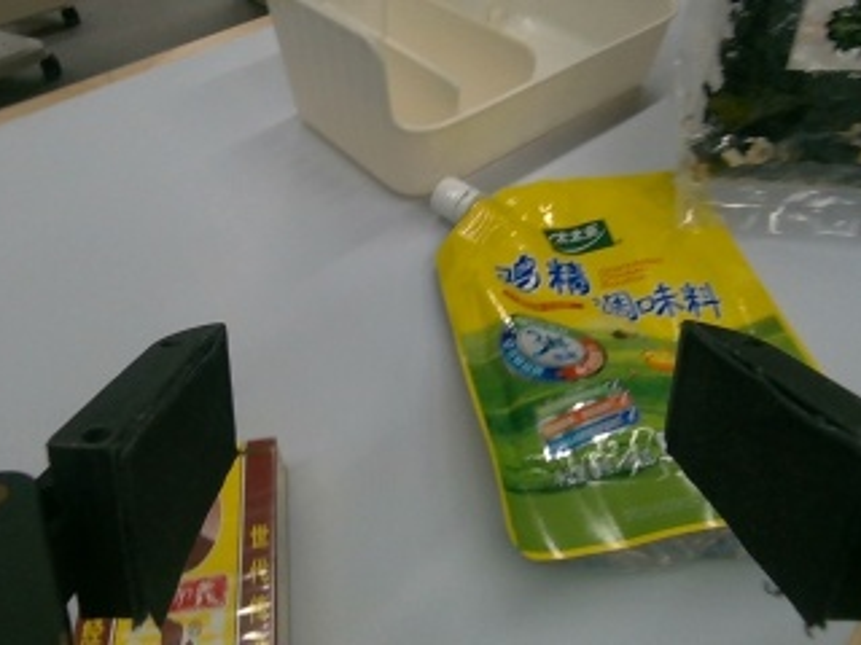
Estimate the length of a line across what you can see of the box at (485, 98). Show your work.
Physical size ≈ 20.2 cm
Endpoints: (294, 98), (617, 98)
Size in the image = 617 - 294 = 323 px
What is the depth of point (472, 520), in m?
0.21
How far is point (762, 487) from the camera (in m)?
0.07
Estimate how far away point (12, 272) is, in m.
0.29
